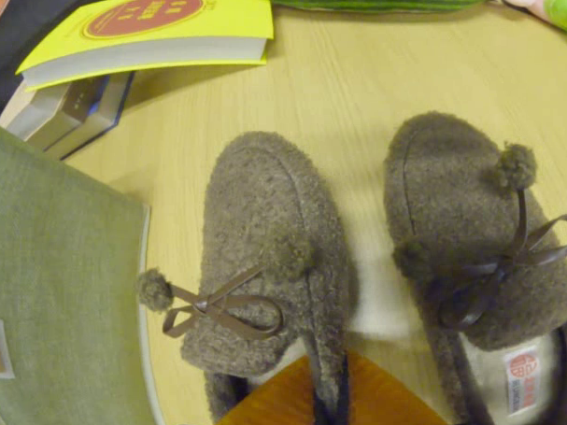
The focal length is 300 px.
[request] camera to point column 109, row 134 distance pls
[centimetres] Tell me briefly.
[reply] Point column 109, row 134 is at a depth of 31.0 centimetres.
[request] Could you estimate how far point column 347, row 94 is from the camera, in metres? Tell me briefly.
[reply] From the lens, point column 347, row 94 is about 0.228 metres away.
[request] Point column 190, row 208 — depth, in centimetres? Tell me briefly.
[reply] Point column 190, row 208 lies at roughly 23.0 centimetres from the camera.
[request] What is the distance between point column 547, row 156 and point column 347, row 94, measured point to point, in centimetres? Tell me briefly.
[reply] The distance of point column 547, row 156 from point column 347, row 94 is about 17.4 centimetres.
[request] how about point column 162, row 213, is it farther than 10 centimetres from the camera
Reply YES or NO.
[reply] YES
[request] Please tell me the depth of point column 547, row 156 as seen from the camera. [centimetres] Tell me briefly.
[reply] Point column 547, row 156 sits 15.9 centimetres from the camera.
